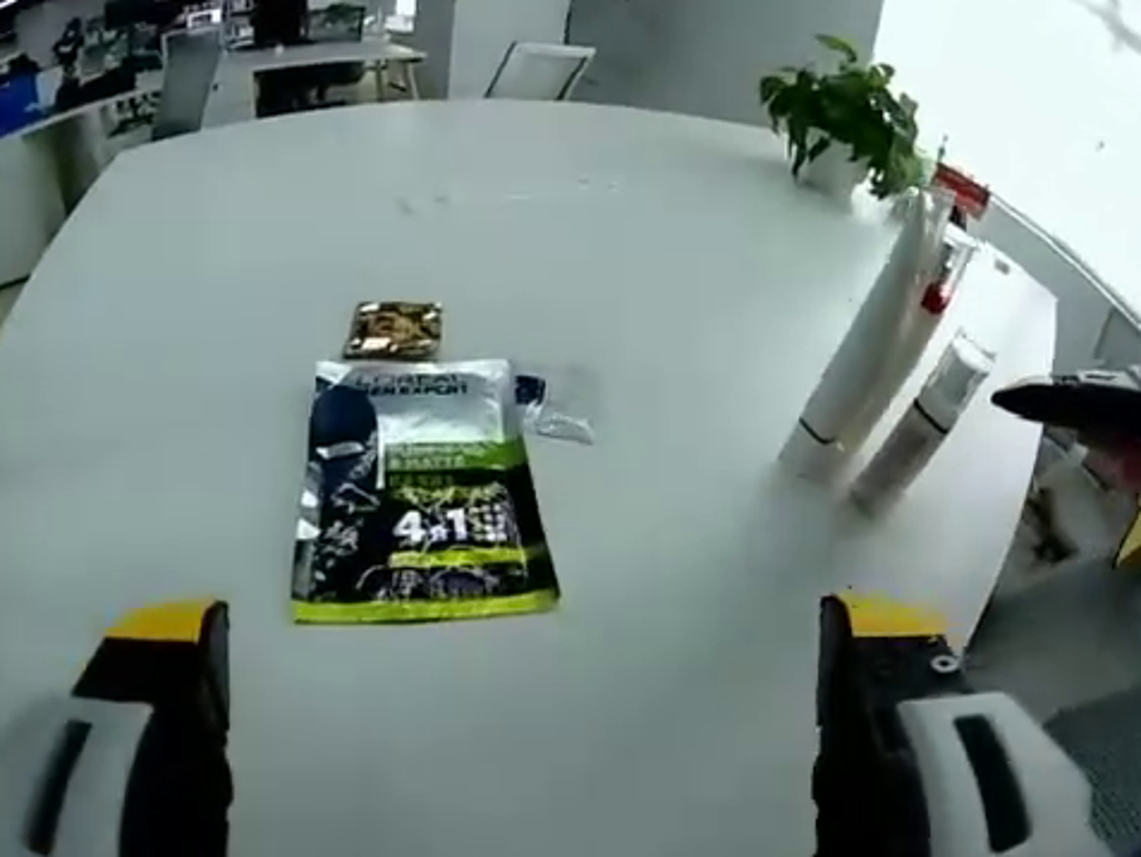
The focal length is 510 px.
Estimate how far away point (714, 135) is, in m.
1.102
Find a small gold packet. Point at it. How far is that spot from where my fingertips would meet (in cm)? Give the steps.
Where the fingertips would meet: pixel (507, 571), depth ≈ 12.4 cm
Small gold packet: pixel (393, 329), depth ≈ 34.0 cm
Forward = object depth − fingertip depth = 34.0 − 12.4 = 21.6 cm
Right of the fingertips ≈ -8.3 cm
Down from the fingertips ≈ -8.3 cm
Straight-line distance = √(forward² + right² + down²) = √(21.6² + (-8.3)² + (-8.3)²) = 24.6 cm
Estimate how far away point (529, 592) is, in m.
0.209
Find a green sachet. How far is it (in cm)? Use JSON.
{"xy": [417, 503], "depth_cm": 23.5}
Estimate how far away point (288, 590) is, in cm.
19.2
